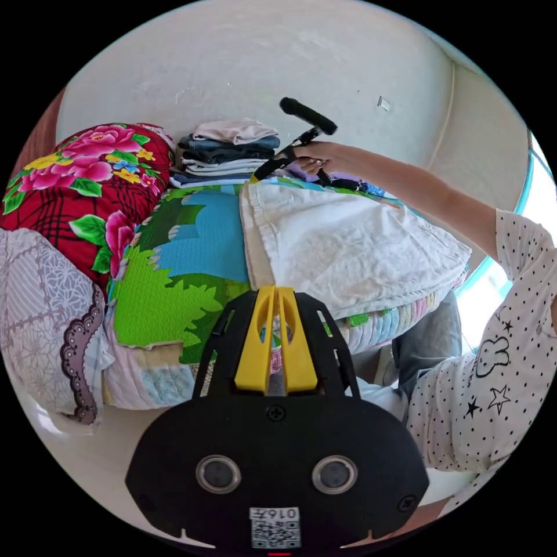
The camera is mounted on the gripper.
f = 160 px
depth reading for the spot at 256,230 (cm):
31.4
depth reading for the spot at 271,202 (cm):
40.4
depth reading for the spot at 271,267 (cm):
25.6
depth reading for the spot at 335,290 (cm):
25.2
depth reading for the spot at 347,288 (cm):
26.1
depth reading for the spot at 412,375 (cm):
41.7
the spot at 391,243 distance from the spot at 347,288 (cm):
26.6
